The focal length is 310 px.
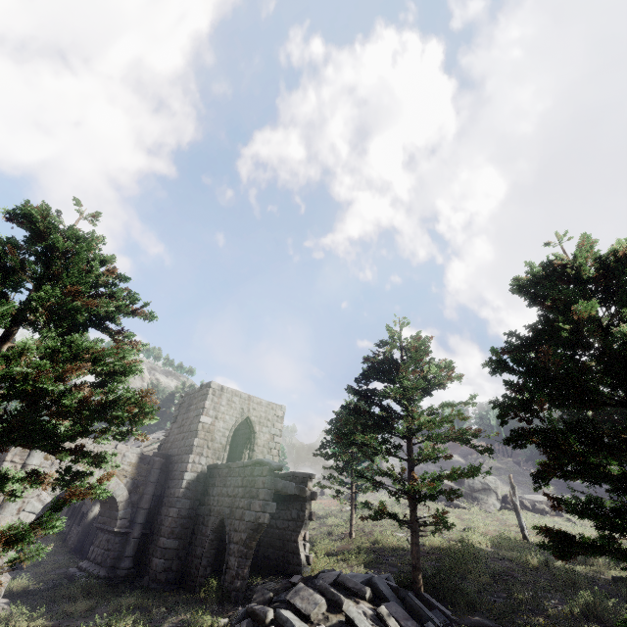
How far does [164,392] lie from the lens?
63.2 metres

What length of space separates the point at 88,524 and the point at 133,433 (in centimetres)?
2120

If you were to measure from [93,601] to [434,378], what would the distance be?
1738cm

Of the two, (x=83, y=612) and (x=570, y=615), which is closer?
(x=570, y=615)

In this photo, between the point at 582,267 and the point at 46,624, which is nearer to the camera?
the point at 582,267

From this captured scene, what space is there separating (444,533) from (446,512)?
14623mm

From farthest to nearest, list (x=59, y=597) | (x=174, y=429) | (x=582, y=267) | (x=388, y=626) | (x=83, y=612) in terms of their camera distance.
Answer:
(x=174, y=429) → (x=59, y=597) → (x=83, y=612) → (x=388, y=626) → (x=582, y=267)

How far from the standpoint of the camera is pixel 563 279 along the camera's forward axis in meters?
7.27

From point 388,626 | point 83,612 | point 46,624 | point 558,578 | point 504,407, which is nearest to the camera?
point 504,407

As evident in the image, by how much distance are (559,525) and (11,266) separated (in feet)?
133

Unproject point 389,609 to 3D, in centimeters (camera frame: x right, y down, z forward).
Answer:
(226, 883, 934)

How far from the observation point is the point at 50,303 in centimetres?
591

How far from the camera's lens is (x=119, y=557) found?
15477 millimetres

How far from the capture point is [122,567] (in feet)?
49.8

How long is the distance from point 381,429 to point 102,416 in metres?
11.4

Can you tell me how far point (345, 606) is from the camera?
9.27 m

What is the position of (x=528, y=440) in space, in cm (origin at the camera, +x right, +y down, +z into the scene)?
(495, 292, 722)

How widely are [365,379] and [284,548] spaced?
29.9ft

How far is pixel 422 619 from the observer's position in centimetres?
945

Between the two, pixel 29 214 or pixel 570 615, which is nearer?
pixel 29 214

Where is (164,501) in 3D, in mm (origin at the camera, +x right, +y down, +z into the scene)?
(-8057, 10117, 16906)

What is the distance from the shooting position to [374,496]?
45.9 metres

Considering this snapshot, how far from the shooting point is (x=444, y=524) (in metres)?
12.5
